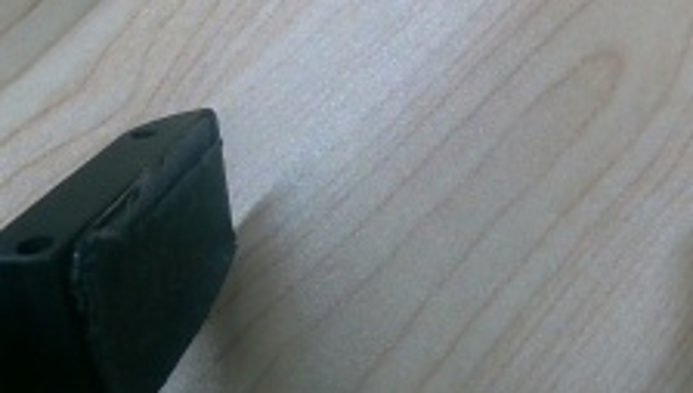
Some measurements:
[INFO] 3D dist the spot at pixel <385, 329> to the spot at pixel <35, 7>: 8.5 cm
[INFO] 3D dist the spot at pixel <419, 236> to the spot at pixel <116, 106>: 5.5 cm
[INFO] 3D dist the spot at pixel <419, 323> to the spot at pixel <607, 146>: 4.0 cm
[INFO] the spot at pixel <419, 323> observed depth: 9.7 cm
